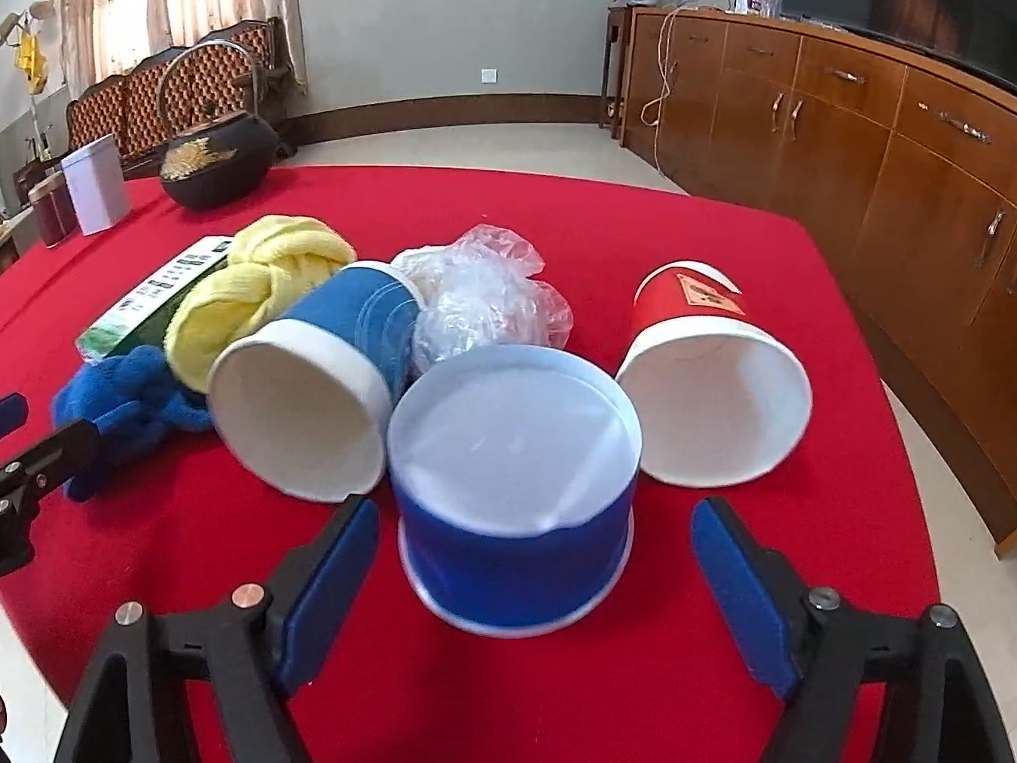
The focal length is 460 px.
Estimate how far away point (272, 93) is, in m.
1.755
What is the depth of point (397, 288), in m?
0.178
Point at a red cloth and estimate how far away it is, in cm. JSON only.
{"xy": [623, 721], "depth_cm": 10.4}
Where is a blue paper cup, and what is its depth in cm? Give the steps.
Location: (514, 450)
Edges: (397, 499), (635, 482)
Size in the image = √((635 − 397)² + (499 − 482)²) = 239 px
Real size ≈ 6.0 cm
Distance from the camera = focal length × real size ÷ size in the image = 460 × 6.0 ÷ 239 = 11.5 cm
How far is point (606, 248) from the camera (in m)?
0.310
